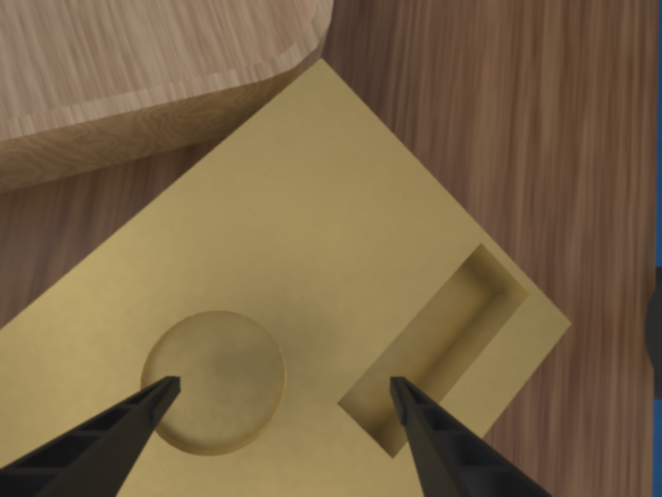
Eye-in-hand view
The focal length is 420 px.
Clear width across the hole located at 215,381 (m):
0.05 m
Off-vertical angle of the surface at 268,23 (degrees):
90 degrees
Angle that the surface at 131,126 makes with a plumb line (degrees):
0 degrees
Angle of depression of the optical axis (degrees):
77 degrees
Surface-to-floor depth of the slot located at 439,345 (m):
0.02 m
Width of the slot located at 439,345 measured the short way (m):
0.03 m
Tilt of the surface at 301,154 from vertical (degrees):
90 degrees
